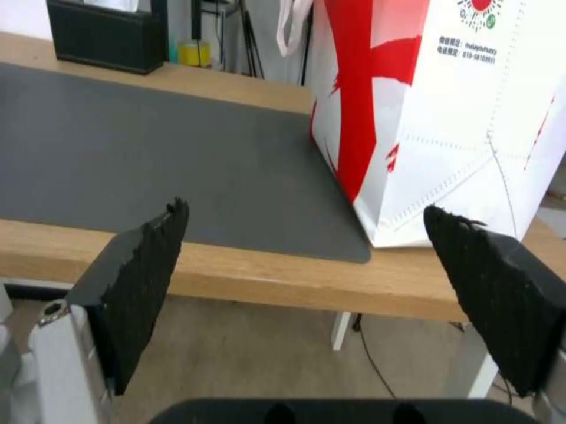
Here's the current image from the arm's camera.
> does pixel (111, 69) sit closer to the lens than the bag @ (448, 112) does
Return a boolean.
False
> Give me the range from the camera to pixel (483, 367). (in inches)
12.1 in.
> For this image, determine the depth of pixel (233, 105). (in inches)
23.2 in.
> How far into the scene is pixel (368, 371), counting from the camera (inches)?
47.1 in.
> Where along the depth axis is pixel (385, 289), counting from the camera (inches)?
11.0 in.
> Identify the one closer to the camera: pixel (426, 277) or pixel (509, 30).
Pixel (509, 30).
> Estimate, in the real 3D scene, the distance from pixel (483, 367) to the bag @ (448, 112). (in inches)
8.3 in.
